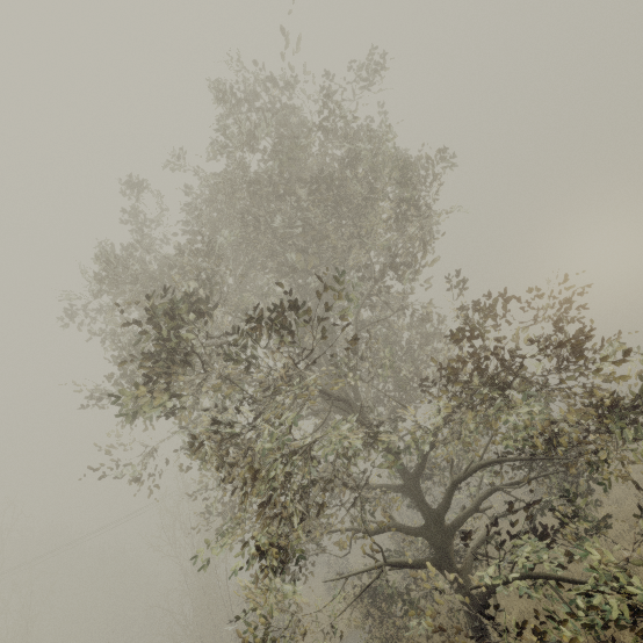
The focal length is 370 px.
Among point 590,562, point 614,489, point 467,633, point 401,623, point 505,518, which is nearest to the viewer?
point 467,633

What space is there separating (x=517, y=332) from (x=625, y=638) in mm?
7112

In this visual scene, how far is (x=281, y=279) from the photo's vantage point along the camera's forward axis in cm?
1018

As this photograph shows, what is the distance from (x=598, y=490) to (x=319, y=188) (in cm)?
1812

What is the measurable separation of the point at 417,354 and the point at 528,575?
7.23m

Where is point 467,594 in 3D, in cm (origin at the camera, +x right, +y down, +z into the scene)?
(312, 587, 813)

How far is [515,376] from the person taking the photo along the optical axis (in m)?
6.20

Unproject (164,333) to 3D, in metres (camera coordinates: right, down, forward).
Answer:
(-2.10, 0.15, 4.83)

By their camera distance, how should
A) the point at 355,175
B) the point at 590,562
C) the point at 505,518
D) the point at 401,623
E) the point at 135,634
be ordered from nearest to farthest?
the point at 355,175 → the point at 505,518 → the point at 401,623 → the point at 590,562 → the point at 135,634

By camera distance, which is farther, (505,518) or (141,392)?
(505,518)

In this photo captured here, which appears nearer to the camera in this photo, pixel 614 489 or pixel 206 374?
pixel 206 374

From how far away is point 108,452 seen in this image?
8040 millimetres

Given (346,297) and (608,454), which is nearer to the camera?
(346,297)

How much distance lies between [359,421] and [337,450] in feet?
4.24

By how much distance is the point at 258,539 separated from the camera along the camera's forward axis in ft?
15.9

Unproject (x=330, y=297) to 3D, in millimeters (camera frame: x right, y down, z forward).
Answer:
(255, -774, 11754)

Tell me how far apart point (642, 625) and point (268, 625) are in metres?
8.75

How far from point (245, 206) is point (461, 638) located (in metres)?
14.2
